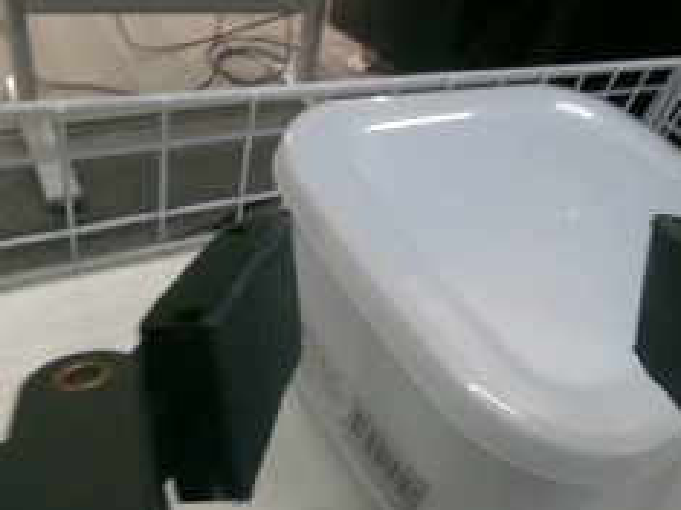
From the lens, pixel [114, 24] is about 2084 millimeters away.
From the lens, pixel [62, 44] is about 1939 millimeters away.
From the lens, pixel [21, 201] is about 1508 millimeters away.
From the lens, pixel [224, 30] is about 2168 millimeters away.
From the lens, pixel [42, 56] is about 1871 millimeters away.
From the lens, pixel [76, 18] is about 2068 millimeters away.
